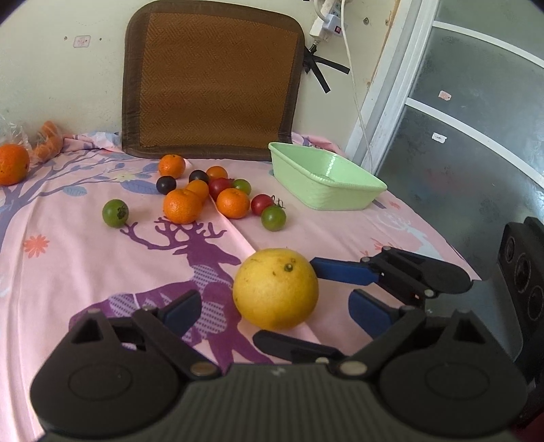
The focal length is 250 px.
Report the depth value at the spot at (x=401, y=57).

55.3 centimeters

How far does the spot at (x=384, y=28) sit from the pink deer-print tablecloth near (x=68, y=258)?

88.5 centimeters

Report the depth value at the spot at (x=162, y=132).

44.1 centimeters

